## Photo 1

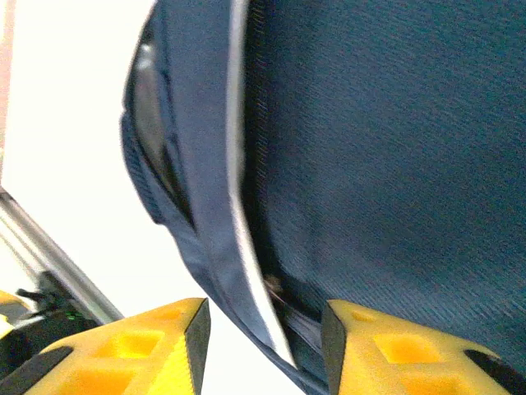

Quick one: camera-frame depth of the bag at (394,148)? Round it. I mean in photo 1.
approximately 10 cm
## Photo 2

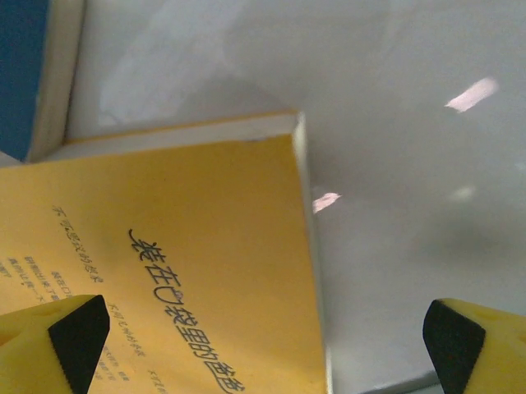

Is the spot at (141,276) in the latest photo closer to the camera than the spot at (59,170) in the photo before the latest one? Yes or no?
yes
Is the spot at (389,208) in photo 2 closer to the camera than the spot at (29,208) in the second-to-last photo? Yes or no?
yes
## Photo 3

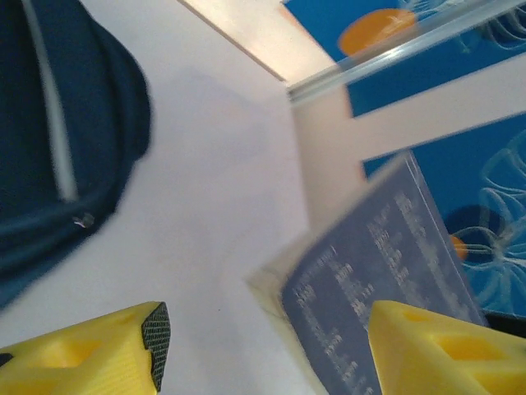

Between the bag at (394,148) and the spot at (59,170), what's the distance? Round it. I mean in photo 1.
approximately 44 cm
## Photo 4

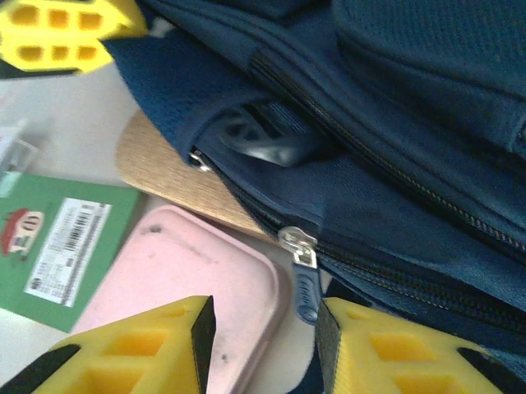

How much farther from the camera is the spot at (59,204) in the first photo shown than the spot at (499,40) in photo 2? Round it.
35 cm
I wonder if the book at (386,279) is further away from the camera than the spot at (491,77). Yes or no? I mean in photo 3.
no
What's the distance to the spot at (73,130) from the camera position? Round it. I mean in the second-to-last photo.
approximately 23 cm
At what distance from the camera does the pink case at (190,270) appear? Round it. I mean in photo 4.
approximately 15 cm
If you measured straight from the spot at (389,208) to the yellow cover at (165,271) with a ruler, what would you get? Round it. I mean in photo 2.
approximately 7 cm
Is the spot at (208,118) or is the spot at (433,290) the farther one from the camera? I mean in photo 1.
the spot at (208,118)
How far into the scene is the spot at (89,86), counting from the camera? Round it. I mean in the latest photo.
approximately 28 cm
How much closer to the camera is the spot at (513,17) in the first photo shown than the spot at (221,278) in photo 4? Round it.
7 cm
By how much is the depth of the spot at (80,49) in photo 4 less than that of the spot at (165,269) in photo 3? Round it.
25 cm
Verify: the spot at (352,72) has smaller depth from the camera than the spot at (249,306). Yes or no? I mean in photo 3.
no
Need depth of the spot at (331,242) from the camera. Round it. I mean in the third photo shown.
approximately 15 cm
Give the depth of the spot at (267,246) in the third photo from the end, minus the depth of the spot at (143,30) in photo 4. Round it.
-6 cm
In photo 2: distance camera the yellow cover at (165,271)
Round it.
approximately 10 cm
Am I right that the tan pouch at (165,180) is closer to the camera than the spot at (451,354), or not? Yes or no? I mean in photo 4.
no
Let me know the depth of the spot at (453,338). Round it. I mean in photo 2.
approximately 8 cm
